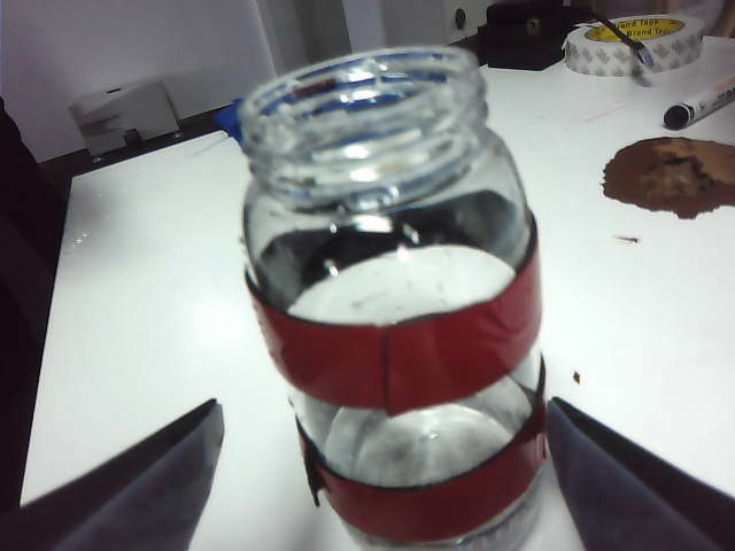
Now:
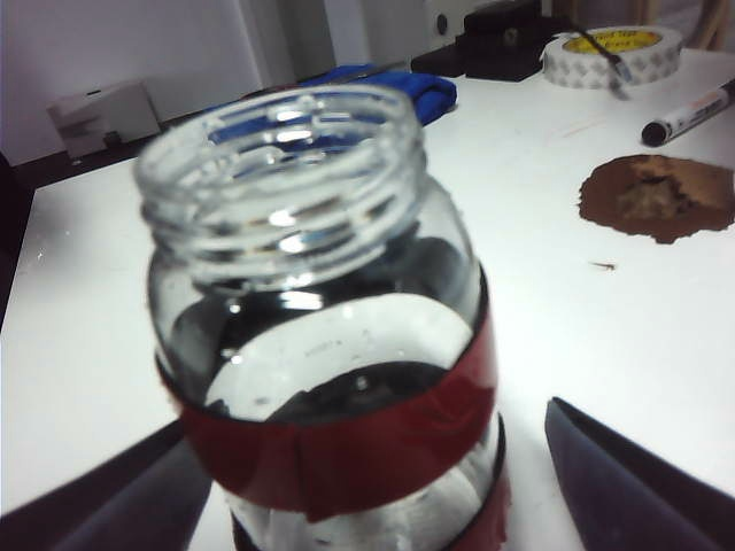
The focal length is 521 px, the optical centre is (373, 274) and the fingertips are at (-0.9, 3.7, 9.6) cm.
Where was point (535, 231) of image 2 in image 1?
[560, 208]
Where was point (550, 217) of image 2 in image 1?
[574, 196]
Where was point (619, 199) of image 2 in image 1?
[642, 178]
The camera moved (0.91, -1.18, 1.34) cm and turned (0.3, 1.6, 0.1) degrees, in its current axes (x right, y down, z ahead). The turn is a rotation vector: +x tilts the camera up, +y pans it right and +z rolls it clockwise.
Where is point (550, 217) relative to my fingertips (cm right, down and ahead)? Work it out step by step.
Same point in image 1: (574, 196)
Lens distortion: small
Without the rotation = (574, 196) rotated by (-0.3, -1.6, -0.1) degrees = (557, 199)
Shift in y = 199 - 217 = -18 px
Pixels from centre = 199 - 274 = -75 px
Depth = (focal length × move down - pixels from centre × move ahead) / shift = (521 × (-1.18) - (-75) × 1.34) / (-18) = (-614.78 - (-100.5)) / (-18) = -514.28 / (-18) = 28.6 cm
Right of the camera = (x - centre x) × depth / focal length = (550 - 373) × 28.6 / 521 = 9.7 cm
Down from the camera = (y - centre y) × depth / focal length = (217 - 274) × 28.6 / 521 = -3.1 cm
Offset = (right, down, depth) - fingertips = (9.7, -3.1, 28.6) - (-0.9, 3.7, 9.6) = (10.6, -6.8, 19.0) cm
Would the fingertips close on that exact spot? no
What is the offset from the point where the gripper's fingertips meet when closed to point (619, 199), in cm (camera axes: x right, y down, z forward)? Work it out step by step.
Same point in image 1: (642, 178)
Lens distortion: small
Without the rotation = (642, 178) rotated by (-0.3, -1.6, -0.1) degrees = (623, 182)
Shift in y = 182 - 199 = -17 px
Pixels from centre = 182 - 274 = -92 px
Depth = (focal length × move down - pixels from centre × move ahead) / shift = (521 × (-1.18) - (-92) × 1.34) / (-17) = (-614.78 - (-123.28)) / (-17) = -491.5 / (-17) = 28.9 cm
Right of the camera ≈ 13.5 cm
Down from the camera ≈ -4.2 cm
Offset = (right, down, depth) - fingertips = (13.5, -4.2, 28.9) - (-0.9, 3.7, 9.6) = (14.4, -7.9, 19.3) cm
Would the fingertips close on that exact spot? no
